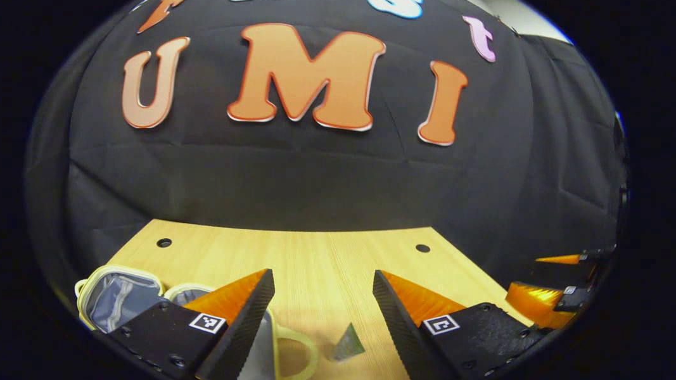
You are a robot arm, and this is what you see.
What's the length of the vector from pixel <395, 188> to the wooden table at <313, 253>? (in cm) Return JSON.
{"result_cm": 36.1}

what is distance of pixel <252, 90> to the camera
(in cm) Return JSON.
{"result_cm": 42.0}

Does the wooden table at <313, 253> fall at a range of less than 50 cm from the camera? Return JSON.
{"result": false}

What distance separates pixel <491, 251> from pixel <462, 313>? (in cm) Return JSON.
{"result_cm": 126.6}

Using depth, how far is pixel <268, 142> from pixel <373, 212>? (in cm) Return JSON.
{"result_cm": 44.2}

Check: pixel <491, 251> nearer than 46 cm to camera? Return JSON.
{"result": false}

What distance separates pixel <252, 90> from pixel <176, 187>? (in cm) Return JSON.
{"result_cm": 44.1}

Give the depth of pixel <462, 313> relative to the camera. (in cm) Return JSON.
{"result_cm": 6.6}

